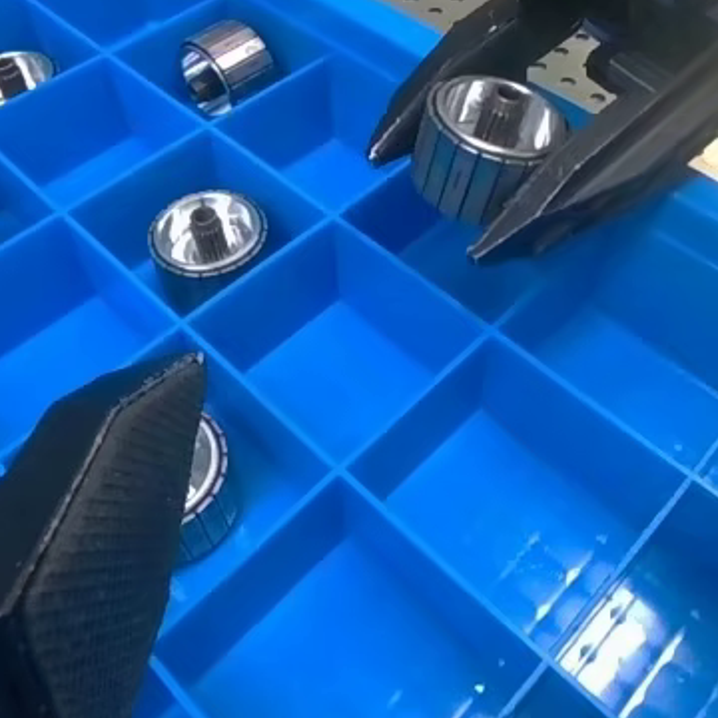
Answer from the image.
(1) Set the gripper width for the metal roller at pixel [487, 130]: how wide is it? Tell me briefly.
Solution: About 0.037 metres.
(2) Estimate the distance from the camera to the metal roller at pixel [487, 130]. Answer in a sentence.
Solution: I'd estimate 0.192 metres.
